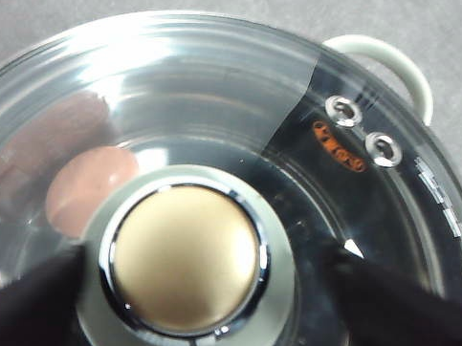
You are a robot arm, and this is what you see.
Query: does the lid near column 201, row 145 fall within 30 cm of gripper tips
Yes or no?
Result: Yes.
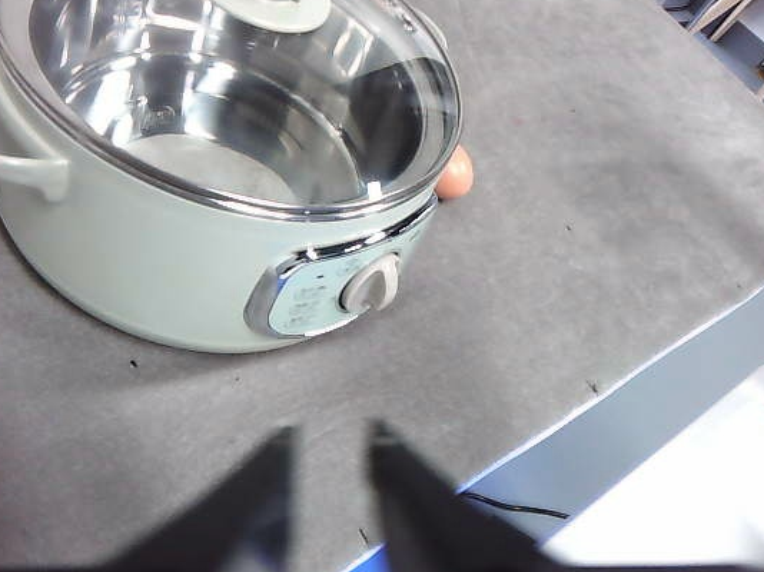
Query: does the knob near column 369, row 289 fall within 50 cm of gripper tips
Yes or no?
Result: Yes.
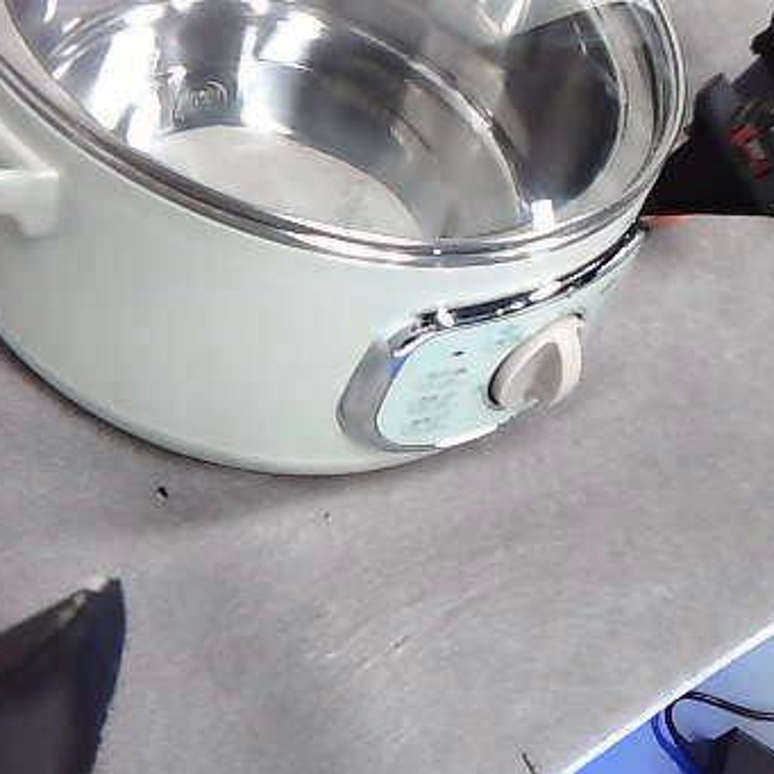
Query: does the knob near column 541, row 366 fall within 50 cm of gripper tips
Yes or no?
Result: Yes.
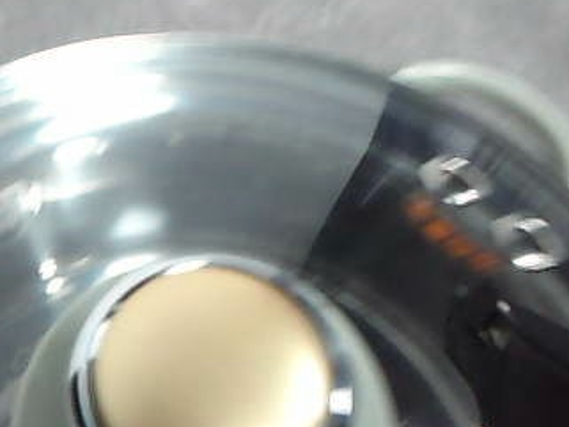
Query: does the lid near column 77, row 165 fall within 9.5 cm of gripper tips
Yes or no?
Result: No.
